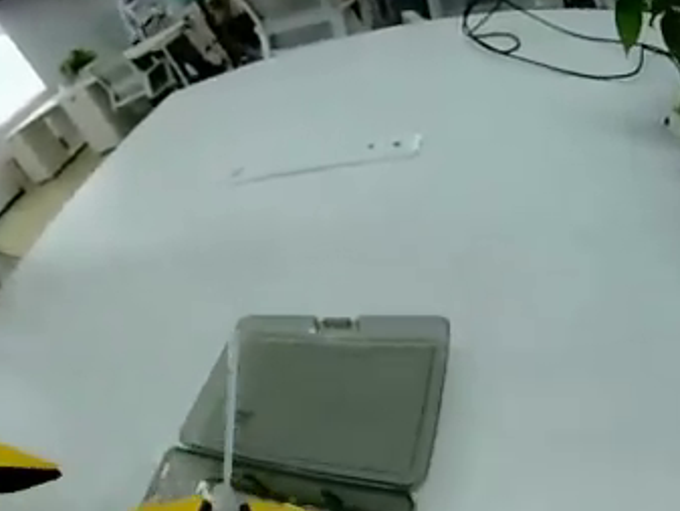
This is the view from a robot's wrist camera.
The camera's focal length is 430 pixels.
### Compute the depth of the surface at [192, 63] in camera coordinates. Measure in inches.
138.4 inches.

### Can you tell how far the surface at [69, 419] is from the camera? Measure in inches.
13.3 inches.

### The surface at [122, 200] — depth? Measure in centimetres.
68.1 centimetres.

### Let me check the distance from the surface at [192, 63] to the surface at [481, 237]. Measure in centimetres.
387.8 centimetres.

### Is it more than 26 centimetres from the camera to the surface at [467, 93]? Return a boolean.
True

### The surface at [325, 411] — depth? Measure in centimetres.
26.1 centimetres.

